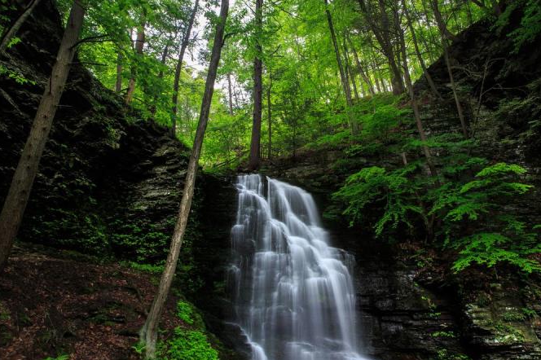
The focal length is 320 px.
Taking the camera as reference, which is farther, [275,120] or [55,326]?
[275,120]

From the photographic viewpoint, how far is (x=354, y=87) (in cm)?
2067

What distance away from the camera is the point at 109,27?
20.4 ft

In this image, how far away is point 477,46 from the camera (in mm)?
13769

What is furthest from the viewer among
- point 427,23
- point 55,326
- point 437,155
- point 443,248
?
point 427,23

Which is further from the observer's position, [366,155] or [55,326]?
[366,155]

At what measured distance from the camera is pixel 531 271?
25.5 ft

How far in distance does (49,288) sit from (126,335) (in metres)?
1.69

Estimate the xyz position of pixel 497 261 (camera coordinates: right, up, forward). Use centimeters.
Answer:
(594, -210, 796)

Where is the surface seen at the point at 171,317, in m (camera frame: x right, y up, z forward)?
(-2.14, -3.00, 7.51)

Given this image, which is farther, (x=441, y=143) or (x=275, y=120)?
(x=275, y=120)

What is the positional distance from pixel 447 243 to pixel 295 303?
4.87m

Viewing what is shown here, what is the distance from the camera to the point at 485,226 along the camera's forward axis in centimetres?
893

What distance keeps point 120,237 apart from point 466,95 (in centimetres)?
1390

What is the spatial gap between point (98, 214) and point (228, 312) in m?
4.63

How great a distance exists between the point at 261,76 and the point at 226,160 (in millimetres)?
5498

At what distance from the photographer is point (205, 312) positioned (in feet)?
29.8

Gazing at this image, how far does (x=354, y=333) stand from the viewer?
9.24 metres

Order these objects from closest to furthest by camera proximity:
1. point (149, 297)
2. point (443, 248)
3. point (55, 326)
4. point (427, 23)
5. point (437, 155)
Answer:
point (55, 326) → point (149, 297) → point (443, 248) → point (437, 155) → point (427, 23)

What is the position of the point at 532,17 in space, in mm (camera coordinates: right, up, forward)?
(8126, 5038, 8800)

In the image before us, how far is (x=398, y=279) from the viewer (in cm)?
961

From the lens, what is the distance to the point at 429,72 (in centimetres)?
1552

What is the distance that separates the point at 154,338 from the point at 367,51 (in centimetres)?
1826
